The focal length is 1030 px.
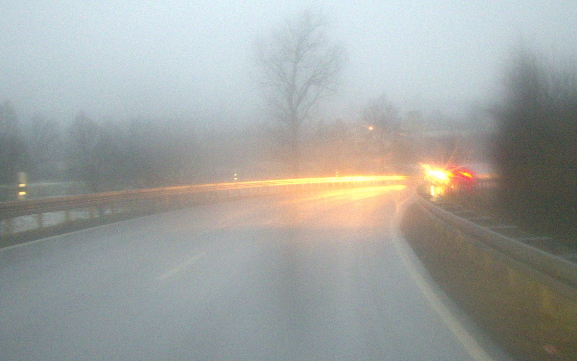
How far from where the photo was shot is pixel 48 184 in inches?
807

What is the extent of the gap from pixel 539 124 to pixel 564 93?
4.44 feet

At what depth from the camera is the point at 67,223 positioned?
24.7 metres

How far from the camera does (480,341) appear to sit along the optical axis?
9146mm

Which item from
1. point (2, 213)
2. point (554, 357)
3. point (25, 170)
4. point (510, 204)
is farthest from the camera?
point (510, 204)

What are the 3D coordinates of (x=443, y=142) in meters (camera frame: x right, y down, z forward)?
(3.11, -0.68, 20.44)

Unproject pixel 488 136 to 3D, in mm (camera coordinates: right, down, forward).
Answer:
(6522, -1308, 33198)

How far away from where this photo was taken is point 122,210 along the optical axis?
28.3 m

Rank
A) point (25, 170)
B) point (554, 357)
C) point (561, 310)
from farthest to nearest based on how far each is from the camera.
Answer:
point (25, 170), point (561, 310), point (554, 357)

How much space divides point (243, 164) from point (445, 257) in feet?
88.9

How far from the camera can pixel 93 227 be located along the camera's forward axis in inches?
911

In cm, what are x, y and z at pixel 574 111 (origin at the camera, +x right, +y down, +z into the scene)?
(690, -155, 2465)

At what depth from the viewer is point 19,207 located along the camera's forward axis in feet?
66.7

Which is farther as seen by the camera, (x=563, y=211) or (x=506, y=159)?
(x=506, y=159)

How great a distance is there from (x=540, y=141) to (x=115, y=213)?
12.3 meters

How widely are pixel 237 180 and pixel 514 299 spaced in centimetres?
3269

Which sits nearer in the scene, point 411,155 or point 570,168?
point 411,155

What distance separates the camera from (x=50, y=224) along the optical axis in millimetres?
22484

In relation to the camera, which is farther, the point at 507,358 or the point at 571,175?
the point at 571,175

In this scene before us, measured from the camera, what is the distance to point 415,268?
15.7 meters

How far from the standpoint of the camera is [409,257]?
59.1ft

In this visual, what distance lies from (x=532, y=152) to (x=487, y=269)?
15.9 m

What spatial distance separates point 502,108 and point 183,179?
32.1 m
